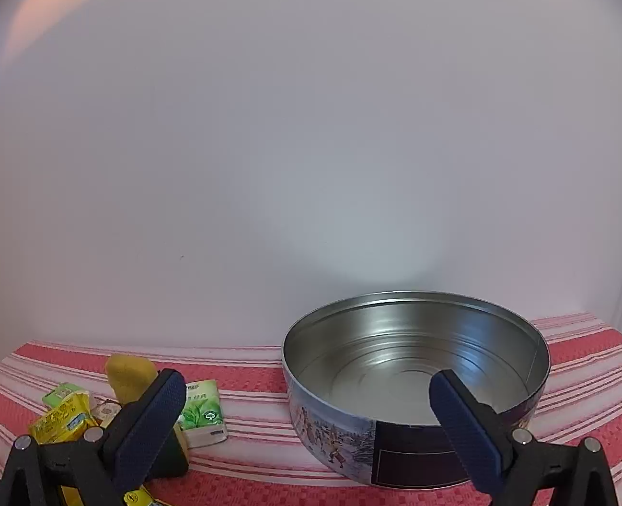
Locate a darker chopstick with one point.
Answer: not in the image
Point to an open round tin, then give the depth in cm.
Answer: 414,378, 26.9 cm
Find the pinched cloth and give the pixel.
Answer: not in the image
